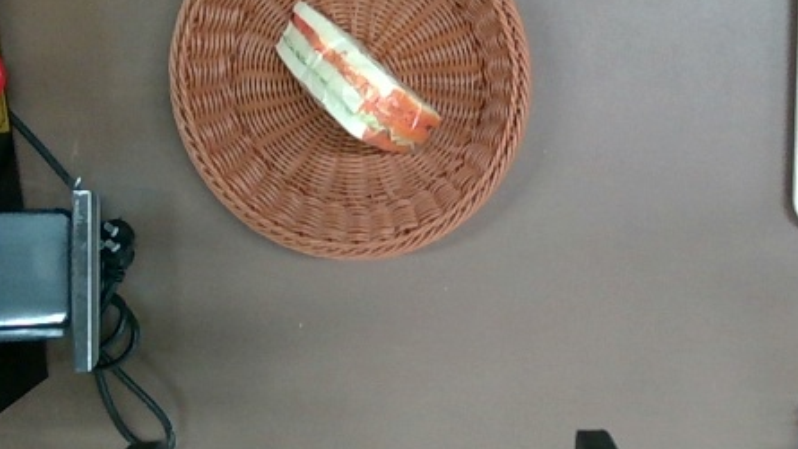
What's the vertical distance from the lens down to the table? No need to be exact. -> 0.63 meters
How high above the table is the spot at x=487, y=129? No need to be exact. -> 0.03 meters
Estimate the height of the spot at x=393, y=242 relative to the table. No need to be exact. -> 0.05 meters
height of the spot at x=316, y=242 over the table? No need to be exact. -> 0.05 meters
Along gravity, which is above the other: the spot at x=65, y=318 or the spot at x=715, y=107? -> the spot at x=65, y=318
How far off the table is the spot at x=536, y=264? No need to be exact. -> 0.00 meters
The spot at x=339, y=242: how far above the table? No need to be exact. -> 0.05 meters
